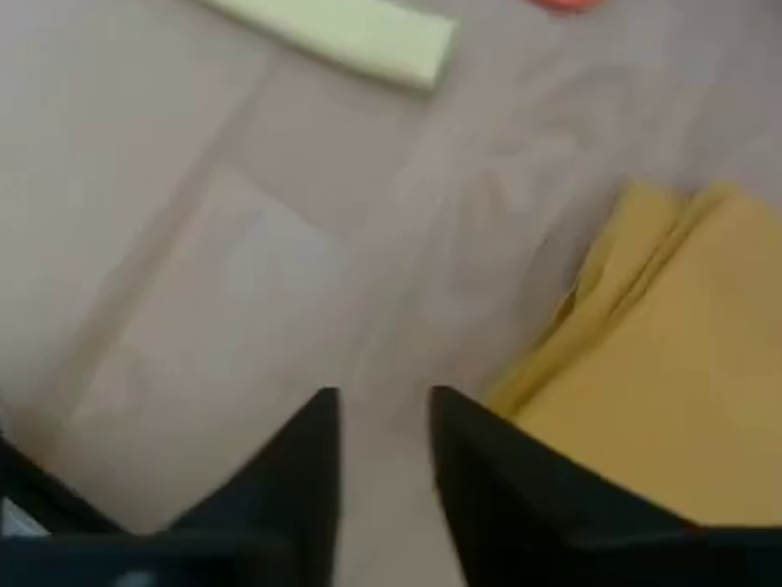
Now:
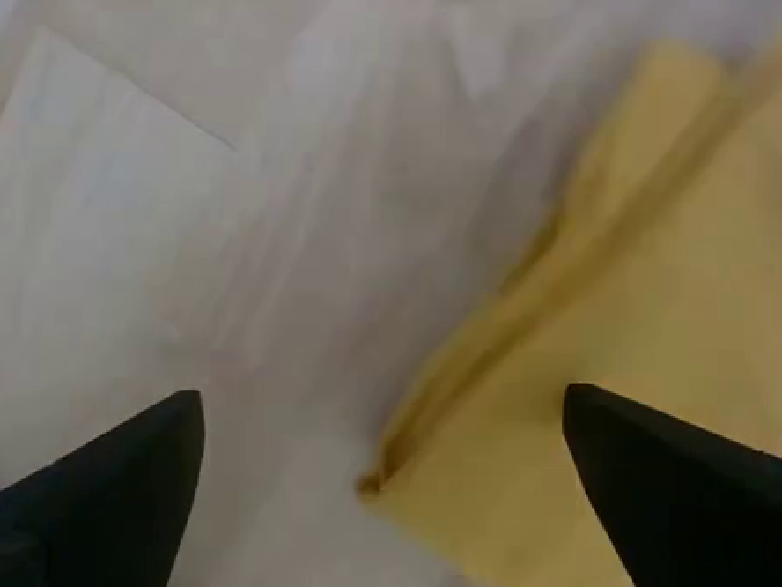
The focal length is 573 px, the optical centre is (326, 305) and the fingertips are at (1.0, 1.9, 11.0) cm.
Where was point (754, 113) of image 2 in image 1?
[702, 231]
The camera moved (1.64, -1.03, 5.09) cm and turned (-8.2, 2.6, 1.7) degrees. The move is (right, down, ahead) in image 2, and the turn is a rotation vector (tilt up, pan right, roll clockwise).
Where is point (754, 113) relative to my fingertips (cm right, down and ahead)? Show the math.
Match in image 1: (702, 231)
Lens distortion: small
Without the rotation = (702, 231) rotated by (8.2, -2.6, -1.7) degrees = (673, 138)
Disparity in x = 673 − 754 = -81 px
Pixels from centre = 673 − 326 = 347 px
Depth = (focal length × move right − pixels from centre × move ahead) ÷ disparity = (573 × 1.64 − 347 × 5.09) ÷ (-81) = (939.72 − 1766.23) ÷ (-81) = -826.51 ÷ (-81) = 10.2 cm
Right of the camera = (x − centre x) × depth ÷ focal length = (754 − 326) × 10.2 ÷ 573 = 7.6 cm
Down from the camera = (y − centre y) × depth ÷ focal length = (113 − 305) × 10.2 ÷ 573 = -3.4 cm
From the fingertips = (right, down, depth) − fingertips = (7.6, -3.4, 10.2) − (1.0, 1.9, 11.0) = (6.6, -5.3, -0.8) cm
Between the fingers? no
